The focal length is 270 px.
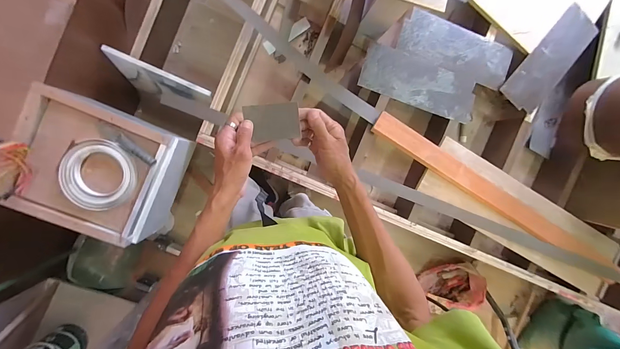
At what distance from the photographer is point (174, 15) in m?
1.183

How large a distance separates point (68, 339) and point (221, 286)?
1.388 metres

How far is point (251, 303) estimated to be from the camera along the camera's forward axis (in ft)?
0.835

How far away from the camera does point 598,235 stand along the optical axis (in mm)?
1121

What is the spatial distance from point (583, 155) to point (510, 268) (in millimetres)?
521

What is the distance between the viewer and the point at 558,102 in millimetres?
1213

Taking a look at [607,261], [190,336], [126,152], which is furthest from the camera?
[607,261]

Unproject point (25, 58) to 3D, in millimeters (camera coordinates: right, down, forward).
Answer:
(-751, -306, 718)

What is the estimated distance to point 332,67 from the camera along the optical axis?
1115mm

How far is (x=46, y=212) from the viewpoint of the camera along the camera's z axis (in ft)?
2.610

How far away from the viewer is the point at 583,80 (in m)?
1.105

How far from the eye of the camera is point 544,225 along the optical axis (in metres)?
1.131

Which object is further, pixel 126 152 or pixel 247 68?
pixel 247 68

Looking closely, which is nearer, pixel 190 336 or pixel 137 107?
pixel 190 336

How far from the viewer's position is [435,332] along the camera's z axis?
31.6 centimetres

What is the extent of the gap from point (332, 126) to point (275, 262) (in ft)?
0.779

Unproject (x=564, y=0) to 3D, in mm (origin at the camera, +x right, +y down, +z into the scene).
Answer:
(1043, -714, 1117)

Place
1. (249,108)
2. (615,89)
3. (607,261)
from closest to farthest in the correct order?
(249,108), (615,89), (607,261)

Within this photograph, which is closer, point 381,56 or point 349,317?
point 349,317

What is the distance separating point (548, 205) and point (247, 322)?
1.348m

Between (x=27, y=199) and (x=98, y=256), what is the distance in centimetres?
63.9

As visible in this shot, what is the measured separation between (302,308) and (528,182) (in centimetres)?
145.7

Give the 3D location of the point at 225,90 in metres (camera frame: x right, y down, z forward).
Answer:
(-0.294, -0.294, 0.948)
